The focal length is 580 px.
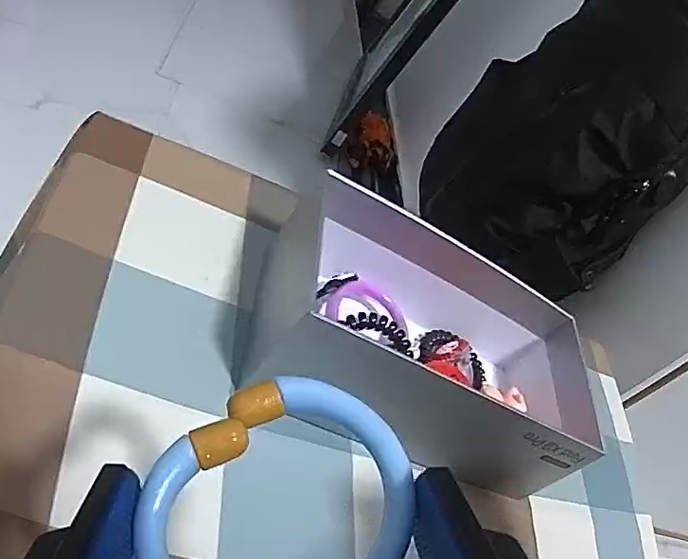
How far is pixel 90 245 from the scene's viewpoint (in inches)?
9.71

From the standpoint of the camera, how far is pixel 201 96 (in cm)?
115.1

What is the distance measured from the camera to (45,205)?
24.7cm

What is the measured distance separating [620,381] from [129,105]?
92.4cm

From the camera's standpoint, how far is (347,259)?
31.4 cm

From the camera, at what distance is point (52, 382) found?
7.79 inches

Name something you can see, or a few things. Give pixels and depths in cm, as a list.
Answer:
- grey box [427,422]: 25.5 cm
- checkered cloth [181,280]: 26.6 cm

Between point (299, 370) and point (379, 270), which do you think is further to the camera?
point (379, 270)

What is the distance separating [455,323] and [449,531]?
25.9 cm

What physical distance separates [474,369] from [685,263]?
355 millimetres

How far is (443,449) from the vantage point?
0.885 feet

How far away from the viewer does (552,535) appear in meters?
0.306

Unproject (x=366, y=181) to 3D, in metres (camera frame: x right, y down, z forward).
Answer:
(0.049, -0.203, 1.198)

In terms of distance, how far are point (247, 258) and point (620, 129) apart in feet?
1.319

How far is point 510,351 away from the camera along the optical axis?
36.1 cm

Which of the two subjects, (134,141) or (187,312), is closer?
(187,312)

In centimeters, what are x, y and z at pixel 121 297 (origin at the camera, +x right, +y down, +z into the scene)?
(-9.6, 0.7, 24.0)

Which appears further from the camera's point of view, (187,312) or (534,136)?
(534,136)
